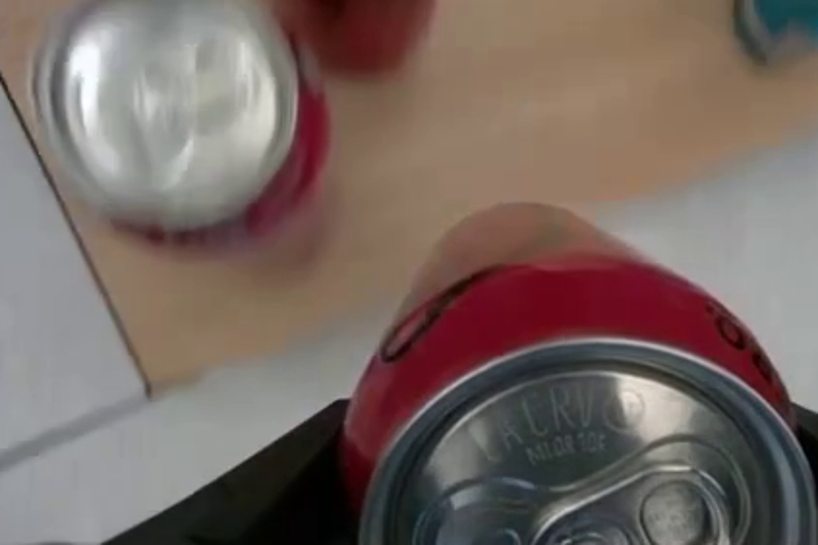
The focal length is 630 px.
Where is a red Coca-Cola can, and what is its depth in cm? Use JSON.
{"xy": [577, 476], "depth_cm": 7.5}
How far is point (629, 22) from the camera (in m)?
0.289
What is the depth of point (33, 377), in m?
0.279
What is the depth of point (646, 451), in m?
0.075
